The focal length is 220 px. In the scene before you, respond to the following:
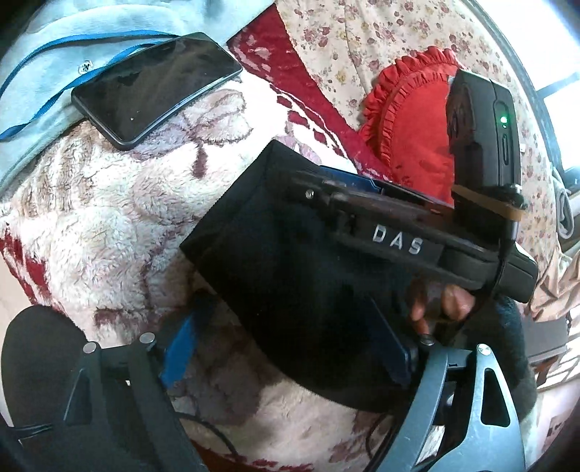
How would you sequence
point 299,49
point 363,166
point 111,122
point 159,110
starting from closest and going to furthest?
point 111,122 → point 159,110 → point 363,166 → point 299,49

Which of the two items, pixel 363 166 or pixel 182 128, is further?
pixel 363 166

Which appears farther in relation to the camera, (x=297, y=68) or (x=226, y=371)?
(x=297, y=68)

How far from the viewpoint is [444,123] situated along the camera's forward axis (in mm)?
275

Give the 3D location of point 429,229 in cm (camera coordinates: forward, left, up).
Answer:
(7.6, -5.6, 0.3)

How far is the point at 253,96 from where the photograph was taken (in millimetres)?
189

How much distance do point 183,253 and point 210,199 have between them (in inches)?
1.41

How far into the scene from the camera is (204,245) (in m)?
0.11

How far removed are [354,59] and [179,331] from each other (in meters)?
0.52

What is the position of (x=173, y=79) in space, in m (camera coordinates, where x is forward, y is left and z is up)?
(0.130, 0.092, 0.127)

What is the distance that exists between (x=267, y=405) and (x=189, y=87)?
240mm

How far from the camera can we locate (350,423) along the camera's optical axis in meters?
0.14

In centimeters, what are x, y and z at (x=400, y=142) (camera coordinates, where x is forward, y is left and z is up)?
(33.4, -20.1, 16.8)

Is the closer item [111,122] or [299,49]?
[111,122]

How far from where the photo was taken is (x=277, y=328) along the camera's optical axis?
123 millimetres

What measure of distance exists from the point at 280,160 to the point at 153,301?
0.392 feet

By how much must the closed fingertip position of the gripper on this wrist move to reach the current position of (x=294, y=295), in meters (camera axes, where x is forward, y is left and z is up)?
(-0.005, -0.004, 0.002)

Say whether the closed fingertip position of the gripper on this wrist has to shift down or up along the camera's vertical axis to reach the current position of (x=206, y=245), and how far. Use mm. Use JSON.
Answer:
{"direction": "up", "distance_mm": 31}

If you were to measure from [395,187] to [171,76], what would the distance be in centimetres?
20.5

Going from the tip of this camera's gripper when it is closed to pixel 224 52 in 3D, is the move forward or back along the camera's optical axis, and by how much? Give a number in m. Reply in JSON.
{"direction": "forward", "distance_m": 0.040}

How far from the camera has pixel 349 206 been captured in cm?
8.9

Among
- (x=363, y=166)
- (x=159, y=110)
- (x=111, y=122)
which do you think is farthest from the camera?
(x=363, y=166)

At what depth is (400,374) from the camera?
6.8 centimetres

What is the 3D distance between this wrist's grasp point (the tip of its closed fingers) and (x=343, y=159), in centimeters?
17.6

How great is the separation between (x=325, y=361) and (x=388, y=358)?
55 millimetres

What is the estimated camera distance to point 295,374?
125 mm

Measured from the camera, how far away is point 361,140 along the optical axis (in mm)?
315
